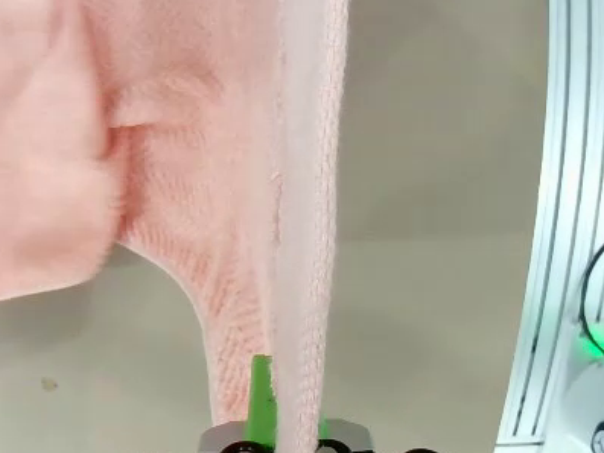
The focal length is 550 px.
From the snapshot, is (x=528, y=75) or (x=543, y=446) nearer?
(x=528, y=75)

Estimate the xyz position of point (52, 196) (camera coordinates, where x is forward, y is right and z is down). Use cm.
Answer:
(46.5, -22.5, -2.8)

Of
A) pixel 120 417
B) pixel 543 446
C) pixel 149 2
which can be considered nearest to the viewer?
pixel 149 2

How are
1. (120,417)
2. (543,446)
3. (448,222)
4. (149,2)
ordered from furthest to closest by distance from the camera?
(543,446) → (120,417) → (448,222) → (149,2)

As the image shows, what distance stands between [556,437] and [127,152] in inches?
26.45

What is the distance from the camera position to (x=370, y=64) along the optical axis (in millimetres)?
475

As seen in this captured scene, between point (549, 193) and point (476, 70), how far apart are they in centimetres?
23.7

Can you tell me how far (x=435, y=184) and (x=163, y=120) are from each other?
0.25 metres

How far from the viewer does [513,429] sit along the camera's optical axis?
0.70 m

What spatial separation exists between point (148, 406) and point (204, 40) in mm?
374

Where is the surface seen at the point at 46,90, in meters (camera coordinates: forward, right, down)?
(0.444, -0.225, -0.122)

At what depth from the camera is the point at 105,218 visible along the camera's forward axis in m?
0.48

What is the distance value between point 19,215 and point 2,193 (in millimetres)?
26

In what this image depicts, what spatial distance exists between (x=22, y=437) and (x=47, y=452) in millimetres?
37

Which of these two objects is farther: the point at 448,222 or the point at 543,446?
the point at 543,446

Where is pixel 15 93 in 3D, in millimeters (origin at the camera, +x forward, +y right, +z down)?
(443, -257, -121)

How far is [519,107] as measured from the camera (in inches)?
18.84

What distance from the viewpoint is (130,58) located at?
0.45 m

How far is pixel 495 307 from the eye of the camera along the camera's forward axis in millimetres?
520

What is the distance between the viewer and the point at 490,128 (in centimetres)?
48.4

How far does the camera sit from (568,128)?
0.61 metres

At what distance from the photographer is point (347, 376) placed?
0.54 meters

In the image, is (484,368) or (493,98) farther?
(484,368)
